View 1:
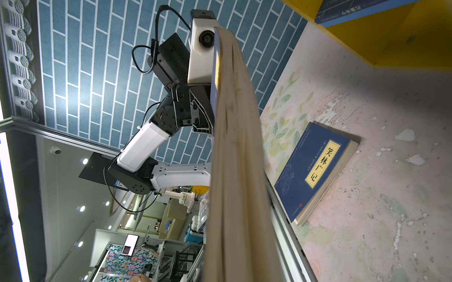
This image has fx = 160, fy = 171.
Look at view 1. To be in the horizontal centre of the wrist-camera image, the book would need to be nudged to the left.
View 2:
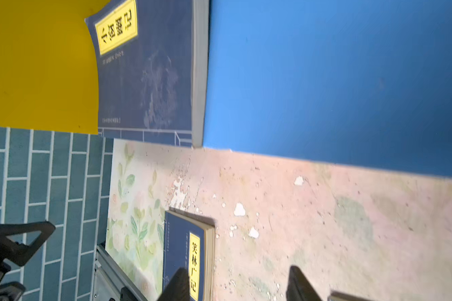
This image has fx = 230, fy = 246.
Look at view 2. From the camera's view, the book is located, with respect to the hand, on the left.
